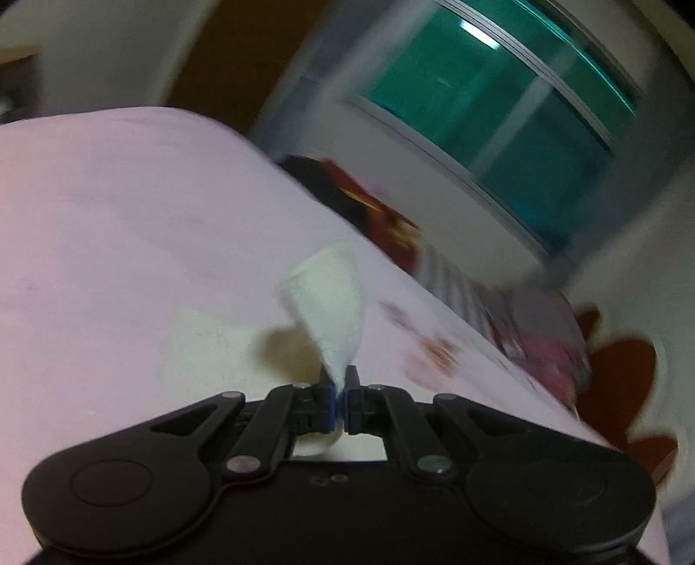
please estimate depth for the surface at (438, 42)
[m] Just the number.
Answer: 1.32
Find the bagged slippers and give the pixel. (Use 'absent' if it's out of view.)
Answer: absent
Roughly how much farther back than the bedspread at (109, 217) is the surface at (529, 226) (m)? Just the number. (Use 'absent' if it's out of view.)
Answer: 1.47
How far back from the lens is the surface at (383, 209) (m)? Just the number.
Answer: 1.34
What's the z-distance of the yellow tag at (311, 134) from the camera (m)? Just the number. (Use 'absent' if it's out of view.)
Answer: absent
